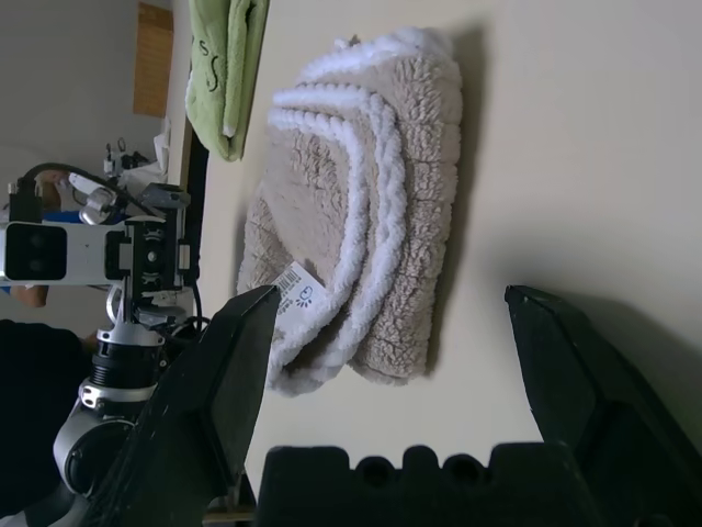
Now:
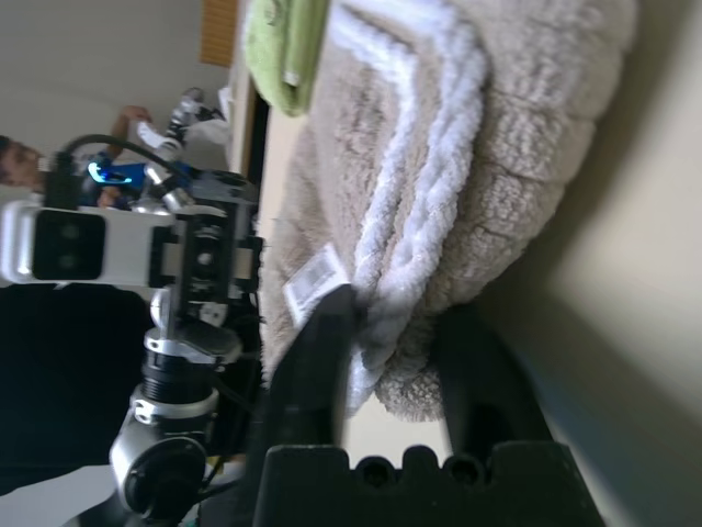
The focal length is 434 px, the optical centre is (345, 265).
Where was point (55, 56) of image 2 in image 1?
out of view
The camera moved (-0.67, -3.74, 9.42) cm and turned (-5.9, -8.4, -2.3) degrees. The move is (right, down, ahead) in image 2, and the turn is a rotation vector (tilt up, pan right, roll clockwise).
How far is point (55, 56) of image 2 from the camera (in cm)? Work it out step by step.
Match in image 1: out of view, so can't triangulate
Depth by eye ~ 170.8 cm
